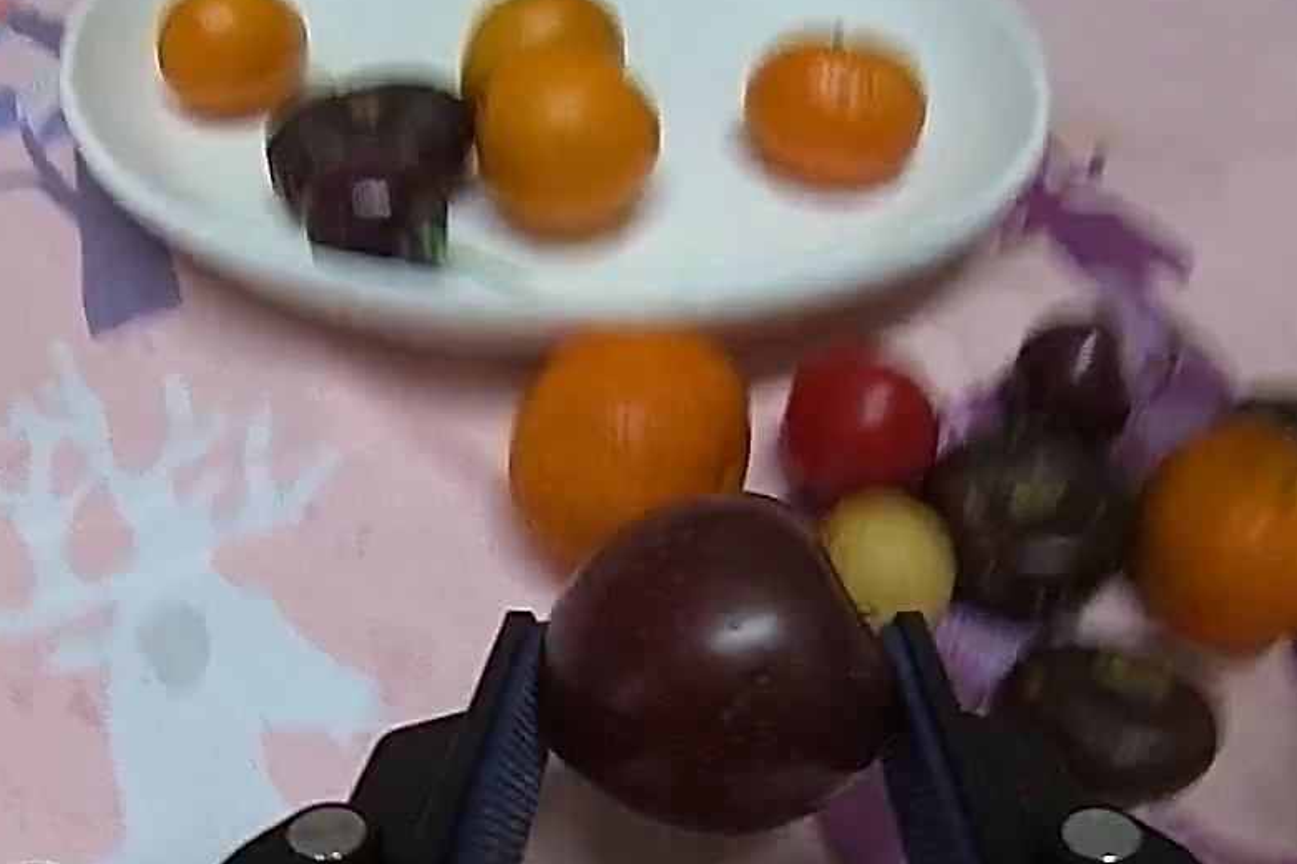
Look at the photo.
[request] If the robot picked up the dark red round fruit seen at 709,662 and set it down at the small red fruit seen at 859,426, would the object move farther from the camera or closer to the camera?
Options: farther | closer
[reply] farther
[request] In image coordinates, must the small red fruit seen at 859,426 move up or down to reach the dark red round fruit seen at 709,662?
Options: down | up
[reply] down
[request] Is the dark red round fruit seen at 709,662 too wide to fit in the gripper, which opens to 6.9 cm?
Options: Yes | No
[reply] No
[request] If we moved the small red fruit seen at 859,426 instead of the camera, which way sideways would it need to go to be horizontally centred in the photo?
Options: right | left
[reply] left
